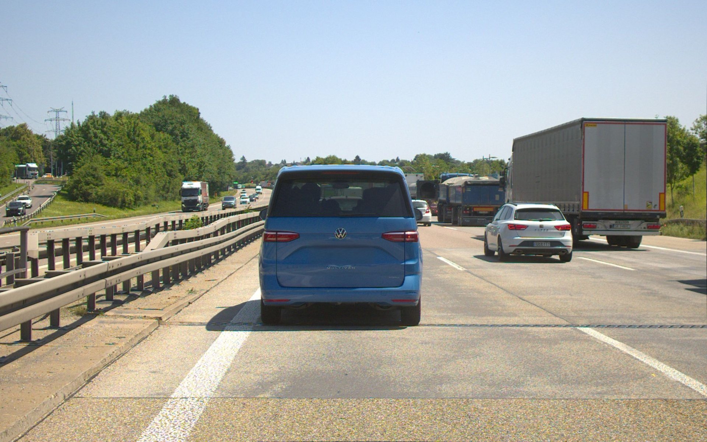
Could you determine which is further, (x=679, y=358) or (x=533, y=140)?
(x=533, y=140)

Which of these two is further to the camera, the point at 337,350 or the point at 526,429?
the point at 337,350

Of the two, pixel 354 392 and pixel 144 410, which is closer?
pixel 144 410

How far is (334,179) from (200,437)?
643 cm

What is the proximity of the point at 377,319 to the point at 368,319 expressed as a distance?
0.35 feet

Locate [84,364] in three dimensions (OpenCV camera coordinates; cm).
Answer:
(-222, 123, 1050)

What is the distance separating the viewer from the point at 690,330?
564 inches

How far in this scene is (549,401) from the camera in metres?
9.36

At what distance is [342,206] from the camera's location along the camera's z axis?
1418 centimetres

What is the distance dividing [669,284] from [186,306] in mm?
9581

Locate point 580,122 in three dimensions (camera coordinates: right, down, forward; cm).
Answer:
(723, -295, 3966)

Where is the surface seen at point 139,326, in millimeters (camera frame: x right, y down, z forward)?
(-2287, 1178, 13617)

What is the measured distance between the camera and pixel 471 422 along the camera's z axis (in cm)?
850

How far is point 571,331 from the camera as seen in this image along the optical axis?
14.1 metres

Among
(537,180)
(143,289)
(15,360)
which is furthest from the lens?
(537,180)

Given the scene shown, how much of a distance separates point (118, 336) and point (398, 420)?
188 inches

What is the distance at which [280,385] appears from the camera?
9.85m

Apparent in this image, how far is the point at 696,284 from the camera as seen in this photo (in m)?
22.0

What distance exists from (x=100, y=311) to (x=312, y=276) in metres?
2.72

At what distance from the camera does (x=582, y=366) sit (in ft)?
36.2

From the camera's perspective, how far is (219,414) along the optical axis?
8720 millimetres

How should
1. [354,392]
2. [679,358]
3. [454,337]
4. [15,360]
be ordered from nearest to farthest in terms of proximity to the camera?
[354,392], [15,360], [679,358], [454,337]

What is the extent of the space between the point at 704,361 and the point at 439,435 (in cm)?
438
